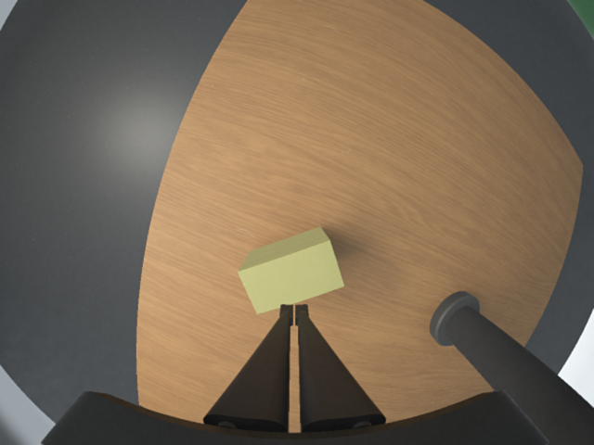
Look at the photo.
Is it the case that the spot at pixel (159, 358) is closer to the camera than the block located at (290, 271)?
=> No.
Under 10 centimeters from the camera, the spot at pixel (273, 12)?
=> No.
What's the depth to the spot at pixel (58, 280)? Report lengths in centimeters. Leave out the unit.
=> 87.8
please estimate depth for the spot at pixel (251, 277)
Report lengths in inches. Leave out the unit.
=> 7.8
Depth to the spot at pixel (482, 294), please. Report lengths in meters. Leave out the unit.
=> 0.287
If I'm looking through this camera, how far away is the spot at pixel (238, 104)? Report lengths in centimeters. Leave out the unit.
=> 23.7
